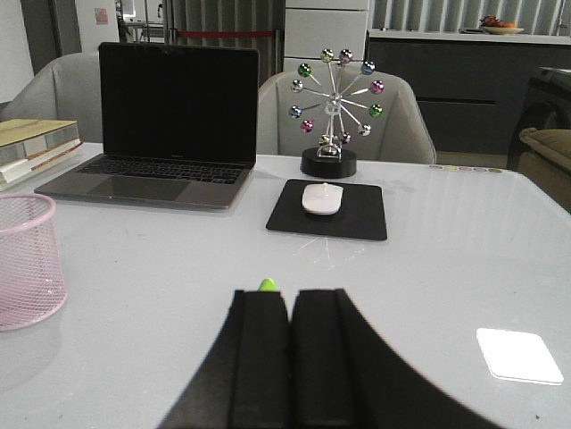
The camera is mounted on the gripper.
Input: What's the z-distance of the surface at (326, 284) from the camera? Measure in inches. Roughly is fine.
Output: 19 in.
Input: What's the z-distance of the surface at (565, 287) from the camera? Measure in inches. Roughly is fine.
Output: 19 in.
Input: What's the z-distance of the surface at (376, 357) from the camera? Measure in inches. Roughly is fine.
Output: 3 in.
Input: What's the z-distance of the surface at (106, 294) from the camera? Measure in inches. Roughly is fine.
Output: 18 in.
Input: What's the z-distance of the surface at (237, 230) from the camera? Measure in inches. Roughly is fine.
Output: 23 in.
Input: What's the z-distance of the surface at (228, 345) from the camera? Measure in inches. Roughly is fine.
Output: 4 in.
